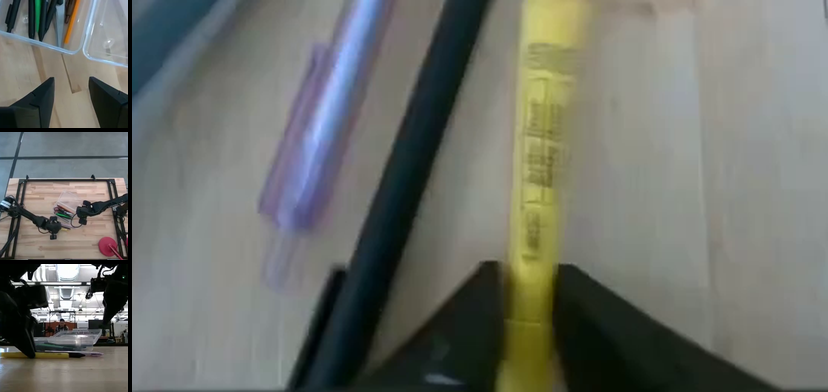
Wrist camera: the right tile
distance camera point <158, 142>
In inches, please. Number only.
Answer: 4
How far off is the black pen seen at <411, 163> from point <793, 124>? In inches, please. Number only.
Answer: 3
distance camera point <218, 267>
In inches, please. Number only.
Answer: 4
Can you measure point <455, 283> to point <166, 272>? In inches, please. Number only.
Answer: 2
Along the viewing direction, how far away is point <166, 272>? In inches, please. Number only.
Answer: 4
